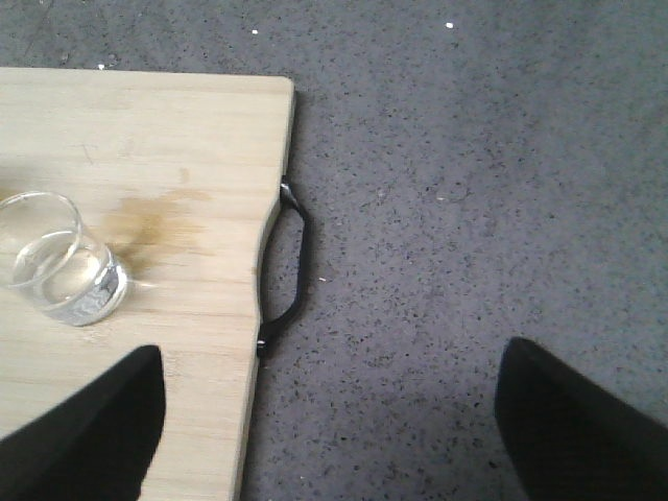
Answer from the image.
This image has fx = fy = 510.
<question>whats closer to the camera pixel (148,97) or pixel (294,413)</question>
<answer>pixel (294,413)</answer>
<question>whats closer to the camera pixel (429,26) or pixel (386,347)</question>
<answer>pixel (386,347)</answer>
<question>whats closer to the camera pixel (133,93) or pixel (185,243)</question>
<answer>pixel (185,243)</answer>
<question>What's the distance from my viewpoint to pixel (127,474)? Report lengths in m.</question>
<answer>roughly 0.094 meters</answer>
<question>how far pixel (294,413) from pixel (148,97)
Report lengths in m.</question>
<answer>roughly 0.231 meters</answer>
